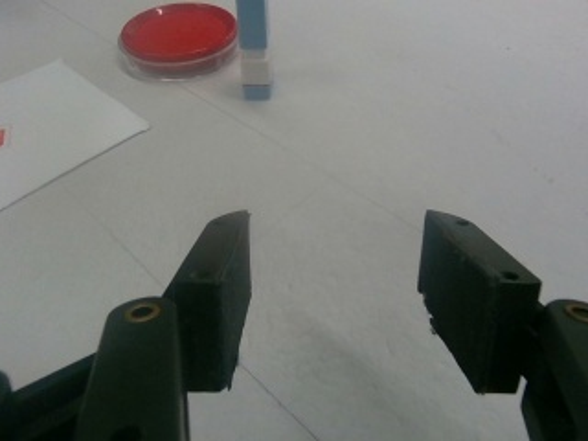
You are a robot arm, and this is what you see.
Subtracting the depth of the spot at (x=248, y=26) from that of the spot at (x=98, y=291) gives -5 cm.
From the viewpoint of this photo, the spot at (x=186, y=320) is 7 cm away.
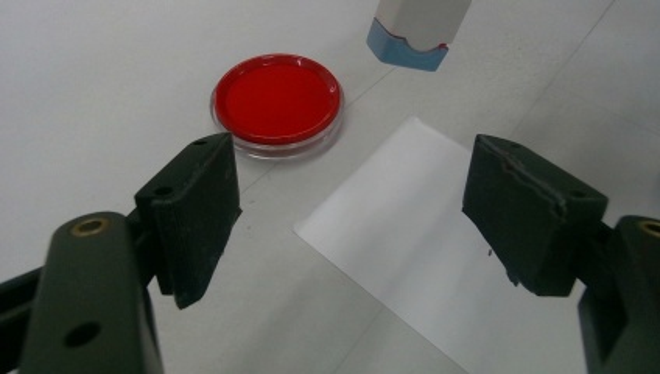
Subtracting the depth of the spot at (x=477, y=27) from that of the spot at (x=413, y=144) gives -7 cm.
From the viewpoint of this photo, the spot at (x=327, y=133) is 20 cm away.
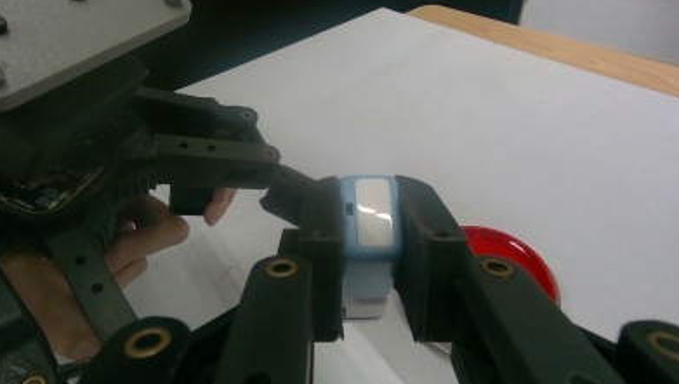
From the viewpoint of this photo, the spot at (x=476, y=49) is 43 cm away.
